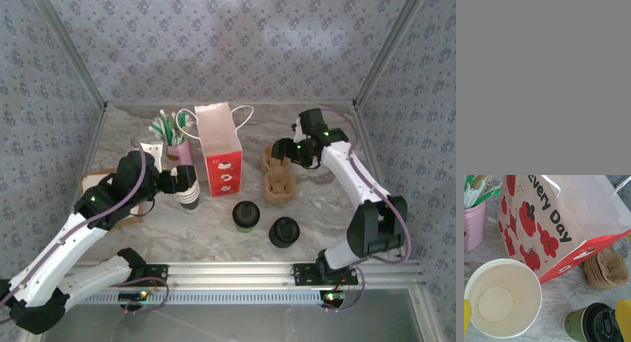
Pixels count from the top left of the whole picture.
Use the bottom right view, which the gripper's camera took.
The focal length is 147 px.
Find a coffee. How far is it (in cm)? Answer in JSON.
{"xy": [593, 327], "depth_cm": 27.3}
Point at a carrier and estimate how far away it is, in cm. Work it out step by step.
Location: (608, 271)
Edge pixels: (587, 280), (624, 261)
Span in pixels = sqrt((624 - 587)^2 + (280 - 261)^2) = 42 px
Real span ≈ 12.5 cm
Depth = focal length * real span / span in pixels = 147 * 12.5 / 42 = 43.8 cm
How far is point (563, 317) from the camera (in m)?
0.39
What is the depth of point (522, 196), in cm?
23.3
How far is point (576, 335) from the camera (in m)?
0.31
